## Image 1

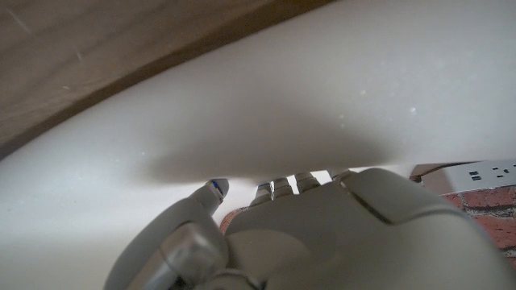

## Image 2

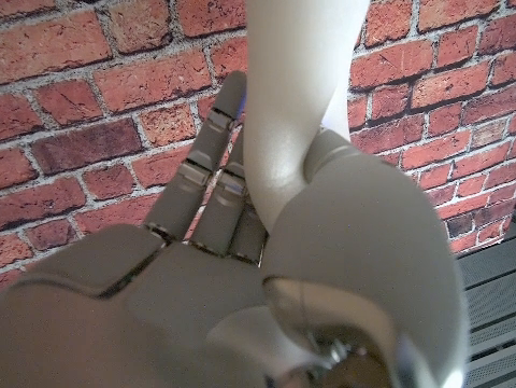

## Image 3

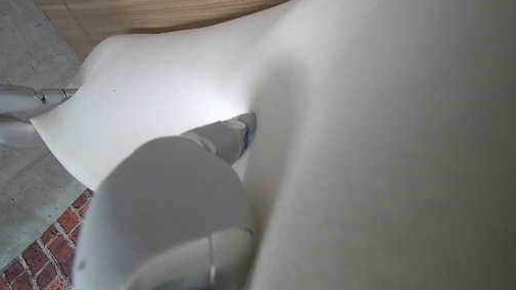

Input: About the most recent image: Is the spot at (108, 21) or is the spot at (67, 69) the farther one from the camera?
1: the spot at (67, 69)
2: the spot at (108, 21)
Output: 1
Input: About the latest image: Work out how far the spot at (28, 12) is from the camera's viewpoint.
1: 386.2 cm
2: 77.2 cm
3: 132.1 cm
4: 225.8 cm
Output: 2
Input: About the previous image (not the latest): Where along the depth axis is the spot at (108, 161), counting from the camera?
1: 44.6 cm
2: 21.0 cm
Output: 1
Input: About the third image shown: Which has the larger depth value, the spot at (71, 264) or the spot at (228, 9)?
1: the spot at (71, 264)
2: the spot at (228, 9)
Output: 1
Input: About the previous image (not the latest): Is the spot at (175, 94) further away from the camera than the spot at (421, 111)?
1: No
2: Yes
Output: 1
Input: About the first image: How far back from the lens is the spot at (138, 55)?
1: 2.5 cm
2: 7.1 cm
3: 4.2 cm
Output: 2
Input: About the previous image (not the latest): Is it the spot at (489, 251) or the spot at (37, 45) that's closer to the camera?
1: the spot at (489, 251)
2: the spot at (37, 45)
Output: 2
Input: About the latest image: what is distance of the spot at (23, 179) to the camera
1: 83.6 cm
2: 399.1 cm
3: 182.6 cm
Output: 1
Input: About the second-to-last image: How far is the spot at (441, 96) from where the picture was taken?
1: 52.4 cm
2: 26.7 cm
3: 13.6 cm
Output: 1
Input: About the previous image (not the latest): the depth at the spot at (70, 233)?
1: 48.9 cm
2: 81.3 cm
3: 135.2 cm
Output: 1
